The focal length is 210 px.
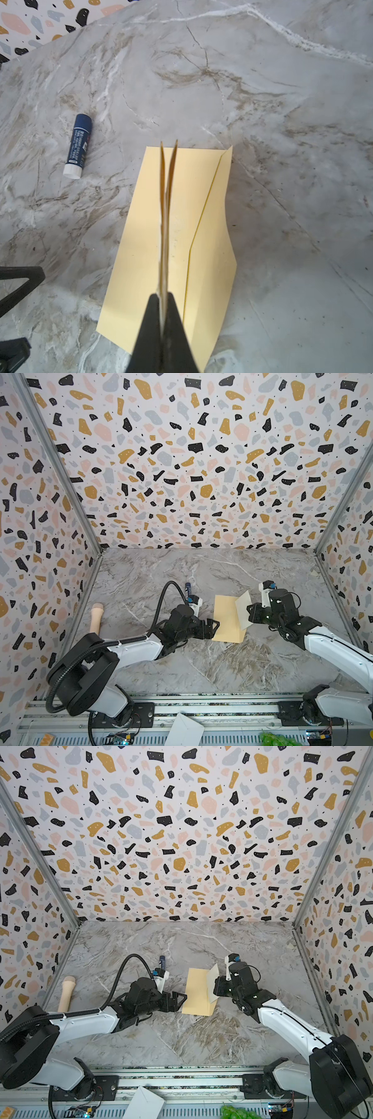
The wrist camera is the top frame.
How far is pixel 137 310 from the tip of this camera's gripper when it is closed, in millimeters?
156

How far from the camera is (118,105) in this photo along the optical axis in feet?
1.085

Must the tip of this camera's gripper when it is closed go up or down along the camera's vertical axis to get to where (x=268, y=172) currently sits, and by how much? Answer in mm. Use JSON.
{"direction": "up", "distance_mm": 63}

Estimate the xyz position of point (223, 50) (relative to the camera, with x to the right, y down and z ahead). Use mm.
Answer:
(47, -171, 288)

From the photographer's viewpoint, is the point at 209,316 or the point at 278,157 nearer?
the point at 209,316

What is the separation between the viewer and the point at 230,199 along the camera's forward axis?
8.93 inches

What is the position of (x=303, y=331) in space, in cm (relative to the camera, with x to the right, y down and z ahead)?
(9.0, 10.6, 17.8)

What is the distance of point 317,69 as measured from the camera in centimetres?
23.7

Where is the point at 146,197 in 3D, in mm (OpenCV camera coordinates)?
(-52, 13, 262)

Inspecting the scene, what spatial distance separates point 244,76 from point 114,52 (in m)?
0.259

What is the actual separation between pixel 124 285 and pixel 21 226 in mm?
236

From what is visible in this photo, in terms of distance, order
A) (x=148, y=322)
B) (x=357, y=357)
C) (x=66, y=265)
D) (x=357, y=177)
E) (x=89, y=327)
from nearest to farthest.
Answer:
(x=148, y=322) < (x=357, y=357) < (x=357, y=177) < (x=89, y=327) < (x=66, y=265)

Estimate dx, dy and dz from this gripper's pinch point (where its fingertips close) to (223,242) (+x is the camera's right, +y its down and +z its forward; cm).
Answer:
(4.8, 0.2, 12.2)

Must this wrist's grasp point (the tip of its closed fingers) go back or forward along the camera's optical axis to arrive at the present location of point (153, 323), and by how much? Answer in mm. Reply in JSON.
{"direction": "back", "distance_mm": 21}

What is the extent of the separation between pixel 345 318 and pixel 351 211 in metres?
0.076

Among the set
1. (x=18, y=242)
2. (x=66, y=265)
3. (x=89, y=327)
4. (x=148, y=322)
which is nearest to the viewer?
(x=148, y=322)

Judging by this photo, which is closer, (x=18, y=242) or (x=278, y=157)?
(x=278, y=157)

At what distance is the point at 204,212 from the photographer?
0.231 metres

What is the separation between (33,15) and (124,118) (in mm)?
407

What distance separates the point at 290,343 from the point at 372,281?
75 millimetres

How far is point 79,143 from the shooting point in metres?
0.308

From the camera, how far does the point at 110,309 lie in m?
0.234

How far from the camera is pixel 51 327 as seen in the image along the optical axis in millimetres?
255

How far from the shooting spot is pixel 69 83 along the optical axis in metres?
0.402

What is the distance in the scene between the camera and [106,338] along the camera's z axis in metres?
0.227

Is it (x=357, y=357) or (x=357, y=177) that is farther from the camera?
(x=357, y=177)

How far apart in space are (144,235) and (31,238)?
0.213 metres
